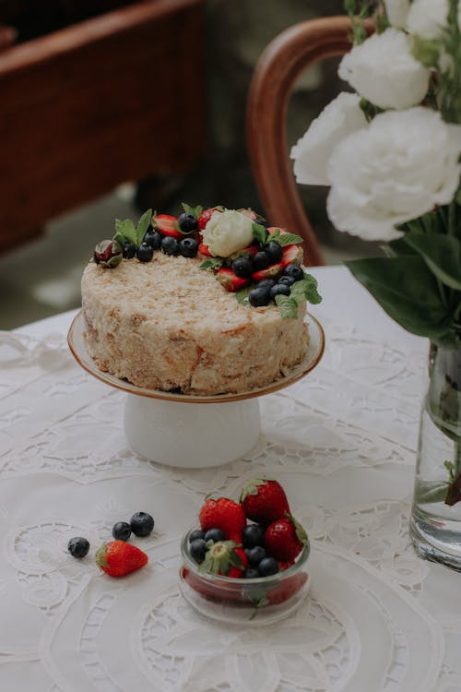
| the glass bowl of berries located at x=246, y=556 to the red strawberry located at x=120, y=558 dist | 11 cm |
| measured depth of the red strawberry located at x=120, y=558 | 111 cm |
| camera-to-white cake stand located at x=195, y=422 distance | 123 cm |
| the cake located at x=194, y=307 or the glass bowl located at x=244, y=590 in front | the glass bowl |
